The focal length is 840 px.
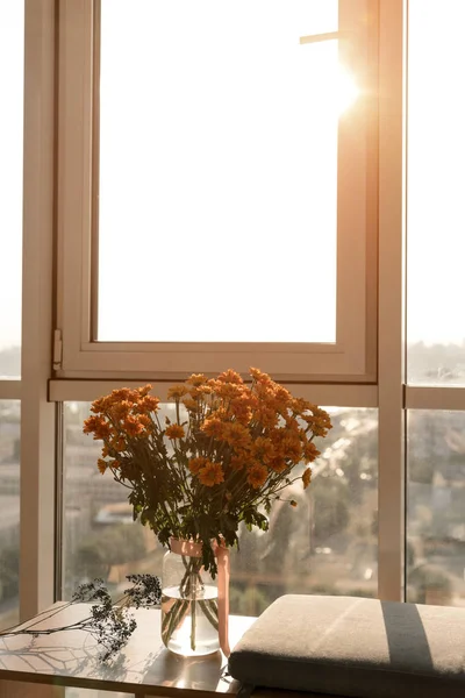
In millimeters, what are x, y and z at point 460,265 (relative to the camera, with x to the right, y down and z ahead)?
(460, -167, 1696)

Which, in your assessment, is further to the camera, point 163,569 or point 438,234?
point 438,234

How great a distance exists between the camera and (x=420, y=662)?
120 centimetres

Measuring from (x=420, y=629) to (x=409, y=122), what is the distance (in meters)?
1.00

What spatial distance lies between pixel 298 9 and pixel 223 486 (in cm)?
106

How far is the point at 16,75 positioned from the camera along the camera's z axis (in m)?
1.96

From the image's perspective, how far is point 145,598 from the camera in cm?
160

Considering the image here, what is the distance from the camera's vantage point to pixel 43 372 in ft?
6.24

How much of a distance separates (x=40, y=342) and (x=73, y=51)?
66cm

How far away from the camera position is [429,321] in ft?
5.61

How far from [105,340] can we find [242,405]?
2.22 feet

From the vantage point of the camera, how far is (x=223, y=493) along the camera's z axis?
1.36 meters

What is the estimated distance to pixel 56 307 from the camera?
6.37 feet

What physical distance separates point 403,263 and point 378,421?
12.7 inches

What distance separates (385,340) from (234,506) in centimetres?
52

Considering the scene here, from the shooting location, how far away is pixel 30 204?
6.20 ft

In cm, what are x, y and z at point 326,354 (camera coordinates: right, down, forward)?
(19, 1, 176)

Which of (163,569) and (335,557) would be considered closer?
(163,569)

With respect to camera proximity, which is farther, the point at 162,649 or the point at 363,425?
the point at 363,425

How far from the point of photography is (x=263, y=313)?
1819 millimetres

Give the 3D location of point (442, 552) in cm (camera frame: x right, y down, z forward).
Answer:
(42, 41, 169)
